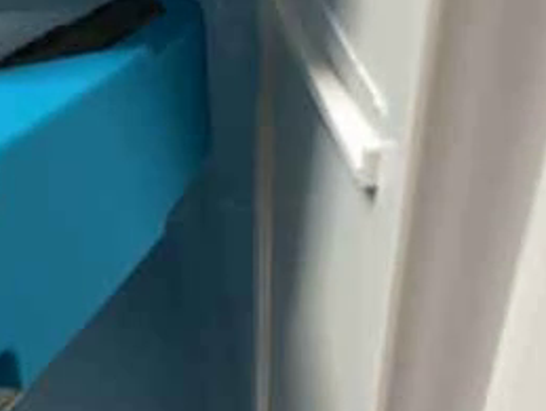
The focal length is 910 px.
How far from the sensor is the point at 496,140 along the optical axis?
0.109 metres

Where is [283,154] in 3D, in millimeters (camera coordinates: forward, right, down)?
(175, 2, -10)

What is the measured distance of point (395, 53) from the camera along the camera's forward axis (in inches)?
4.41

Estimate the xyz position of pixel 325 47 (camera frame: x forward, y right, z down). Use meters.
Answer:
(0.140, 0.008, -0.024)

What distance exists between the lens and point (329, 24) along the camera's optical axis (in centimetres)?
13.6

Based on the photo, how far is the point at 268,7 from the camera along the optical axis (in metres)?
0.169

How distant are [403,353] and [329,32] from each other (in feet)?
0.158

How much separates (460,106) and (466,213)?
0.016 metres

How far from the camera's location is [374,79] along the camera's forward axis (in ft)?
0.396

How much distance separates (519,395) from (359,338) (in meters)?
0.027

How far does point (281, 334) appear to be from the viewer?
0.198 m

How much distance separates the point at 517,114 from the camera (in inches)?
4.21

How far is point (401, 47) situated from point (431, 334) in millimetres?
42

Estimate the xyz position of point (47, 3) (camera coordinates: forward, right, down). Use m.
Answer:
(0.300, -0.074, -0.066)

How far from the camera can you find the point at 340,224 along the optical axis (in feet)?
0.473

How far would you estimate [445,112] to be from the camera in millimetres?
109
